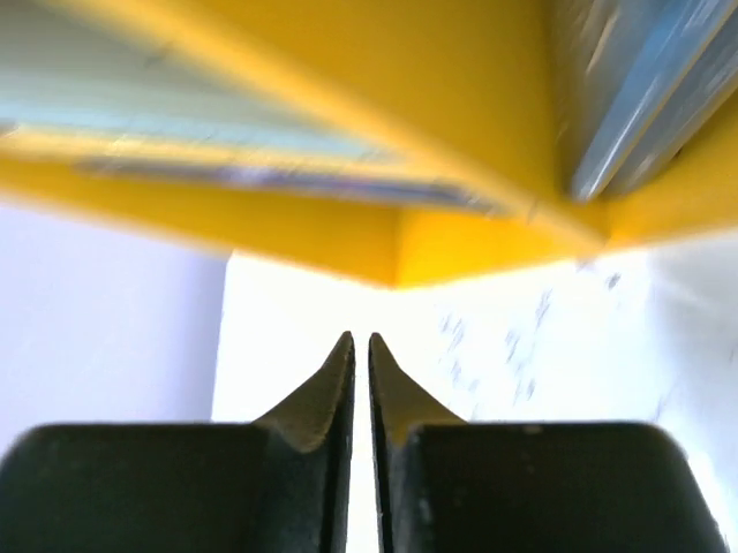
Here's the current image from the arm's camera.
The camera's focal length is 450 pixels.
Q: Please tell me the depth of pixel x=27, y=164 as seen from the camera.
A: Somewhere near 209 millimeters.
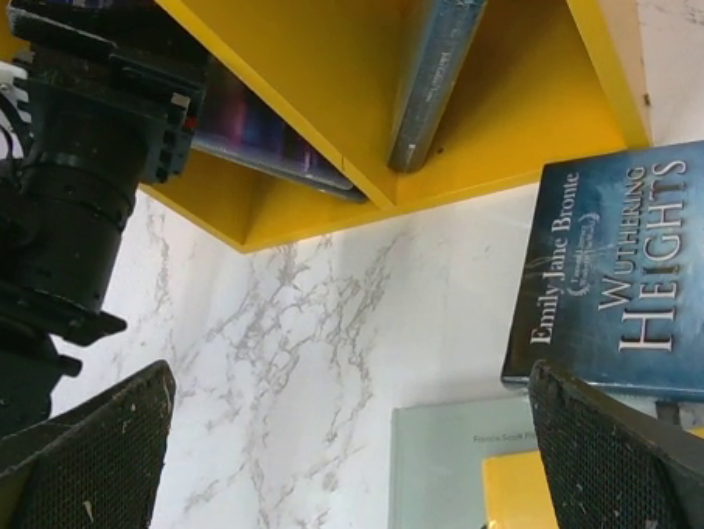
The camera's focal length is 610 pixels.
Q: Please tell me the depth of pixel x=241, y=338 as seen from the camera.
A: Somewhere near 510 millimeters.
